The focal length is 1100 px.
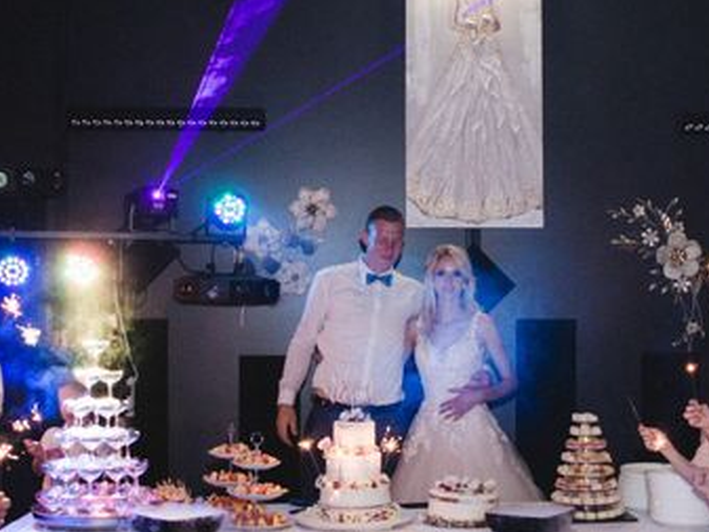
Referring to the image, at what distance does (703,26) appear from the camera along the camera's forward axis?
7258mm

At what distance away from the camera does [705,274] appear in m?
7.14

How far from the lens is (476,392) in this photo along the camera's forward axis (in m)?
5.29

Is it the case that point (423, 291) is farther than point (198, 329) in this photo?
No

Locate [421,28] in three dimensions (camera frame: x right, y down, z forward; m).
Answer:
(0.44, -1.52, 7.18)

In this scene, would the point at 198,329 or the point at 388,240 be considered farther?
the point at 198,329

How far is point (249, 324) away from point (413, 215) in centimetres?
127

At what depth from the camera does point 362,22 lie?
7.22 m

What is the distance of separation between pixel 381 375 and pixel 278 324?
1.55 m

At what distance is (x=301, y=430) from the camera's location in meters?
6.87

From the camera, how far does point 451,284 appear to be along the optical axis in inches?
215

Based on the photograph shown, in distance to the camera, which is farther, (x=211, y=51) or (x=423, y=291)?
(x=211, y=51)

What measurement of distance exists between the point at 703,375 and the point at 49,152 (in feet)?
14.5

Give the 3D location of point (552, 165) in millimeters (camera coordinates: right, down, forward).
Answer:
(1287, -655, 7177)

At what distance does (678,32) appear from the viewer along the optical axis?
23.8ft

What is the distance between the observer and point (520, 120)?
7.16 meters

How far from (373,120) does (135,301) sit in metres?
1.91

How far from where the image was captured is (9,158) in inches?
284

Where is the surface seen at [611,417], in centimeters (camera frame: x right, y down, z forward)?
(167, 98, 707)

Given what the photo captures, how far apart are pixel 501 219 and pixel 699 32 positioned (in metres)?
1.81

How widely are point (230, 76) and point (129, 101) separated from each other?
0.66 meters
